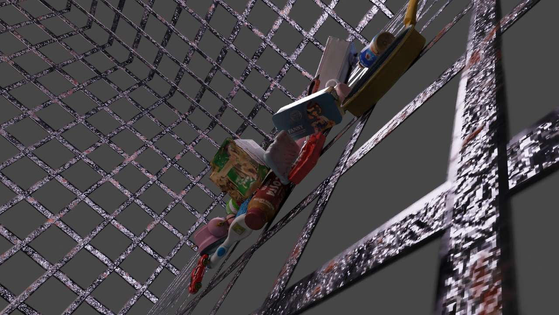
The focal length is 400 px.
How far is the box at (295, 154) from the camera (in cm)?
89.6
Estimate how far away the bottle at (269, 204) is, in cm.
82.9
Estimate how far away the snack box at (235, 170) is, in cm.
89.3
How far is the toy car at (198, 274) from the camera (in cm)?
103.5
